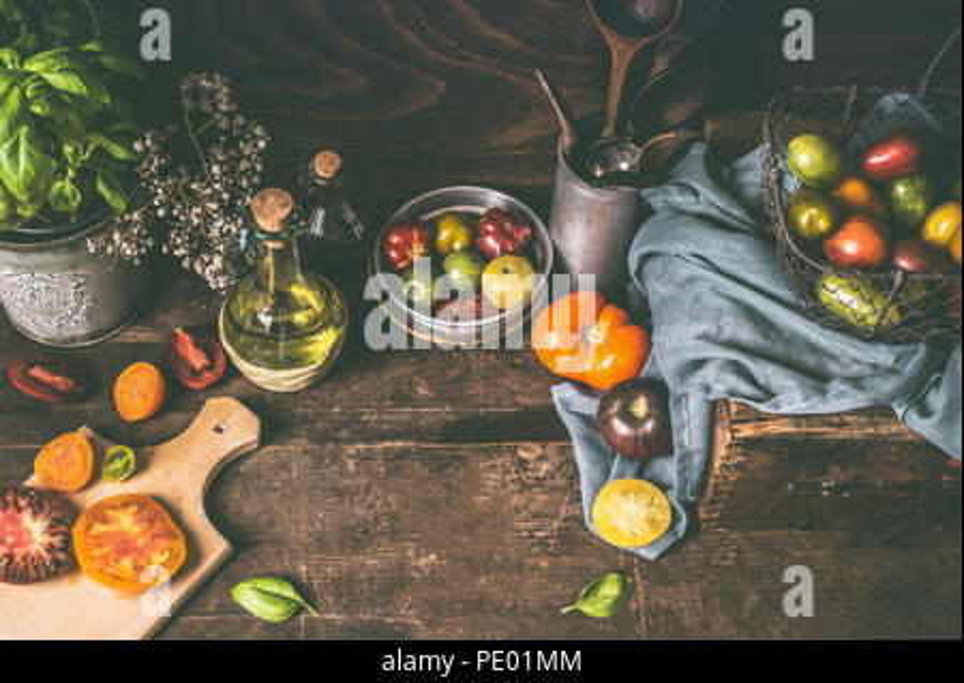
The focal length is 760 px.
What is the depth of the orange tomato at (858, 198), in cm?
69.6
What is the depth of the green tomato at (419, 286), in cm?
92.4
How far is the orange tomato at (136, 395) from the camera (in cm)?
91.7
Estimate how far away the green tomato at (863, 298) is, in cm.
69.4
